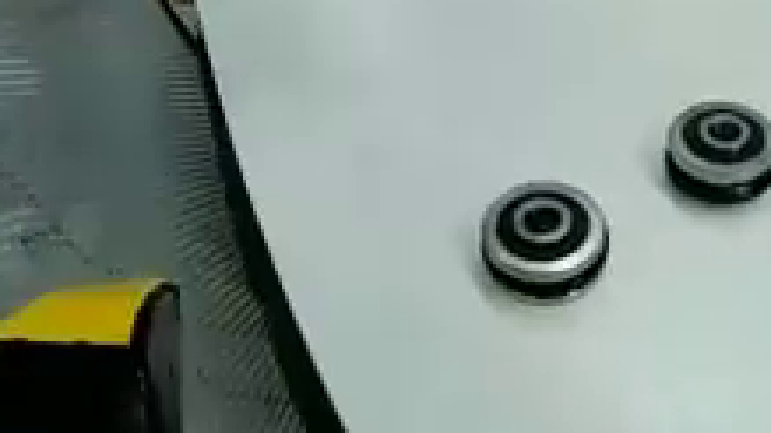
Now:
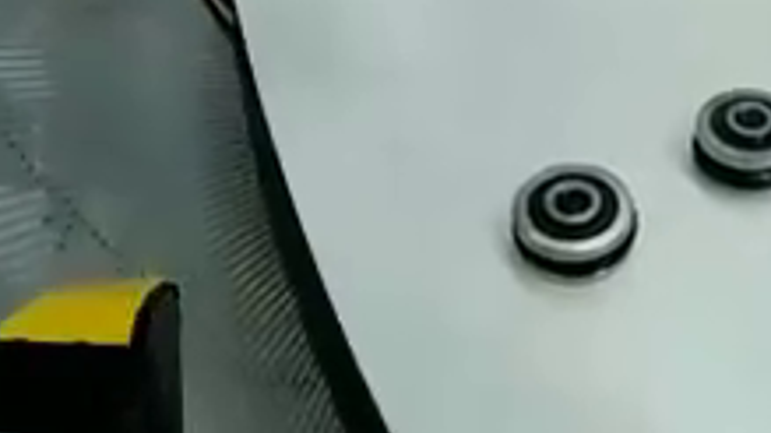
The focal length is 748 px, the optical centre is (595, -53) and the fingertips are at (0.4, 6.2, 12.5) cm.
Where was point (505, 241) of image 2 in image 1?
[474, 260]
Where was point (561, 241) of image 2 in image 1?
[531, 261]
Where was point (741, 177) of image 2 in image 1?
[714, 191]
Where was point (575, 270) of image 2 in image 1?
[546, 291]
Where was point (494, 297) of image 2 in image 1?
[465, 316]
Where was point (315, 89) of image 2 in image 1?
[285, 98]
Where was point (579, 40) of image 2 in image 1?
[547, 51]
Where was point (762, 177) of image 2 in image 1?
[736, 191]
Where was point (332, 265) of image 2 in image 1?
[297, 287]
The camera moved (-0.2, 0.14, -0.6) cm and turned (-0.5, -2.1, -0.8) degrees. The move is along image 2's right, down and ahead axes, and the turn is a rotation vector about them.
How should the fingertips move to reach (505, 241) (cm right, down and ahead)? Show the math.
Match in image 1: (474, 260)
Lens distortion: too large to triangulate
Estimated depth ≈ 25.3 cm
Right of the camera ≈ -3.3 cm
Down from the camera ≈ 10.6 cm
Offset = (right, down, depth) − fingertips = (-3.3, 10.6, 25.3) − (0.4, 6.2, 12.5) = (-3.7, 4.4, 12.8) cm
Between the fingers? no
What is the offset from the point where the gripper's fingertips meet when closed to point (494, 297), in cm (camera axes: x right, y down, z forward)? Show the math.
Match in image 1: (465, 316)
Lens distortion: too large to triangulate
Estimated depth ≈ 23.1 cm
Right of the camera ≈ -3.4 cm
Down from the camera ≈ 11.8 cm
Offset = (right, down, depth) − fingertips = (-3.4, 11.8, 23.1) − (0.4, 6.2, 12.5) = (-3.8, 5.6, 10.6) cm
Between the fingers? no
